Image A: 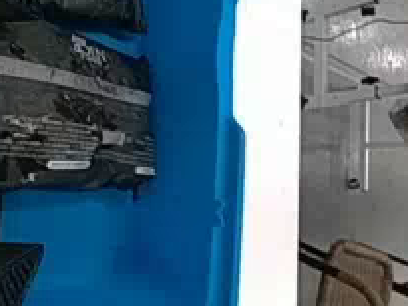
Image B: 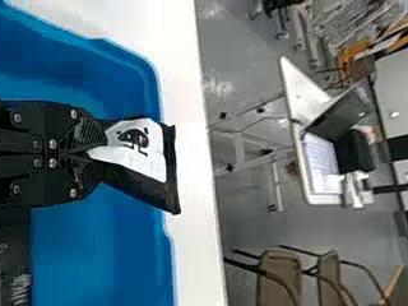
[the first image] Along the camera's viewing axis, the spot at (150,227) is 26 centimeters out.
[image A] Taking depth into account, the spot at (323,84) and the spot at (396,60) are 178 centimeters apart.
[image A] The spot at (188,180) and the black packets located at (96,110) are 7 centimeters apart.
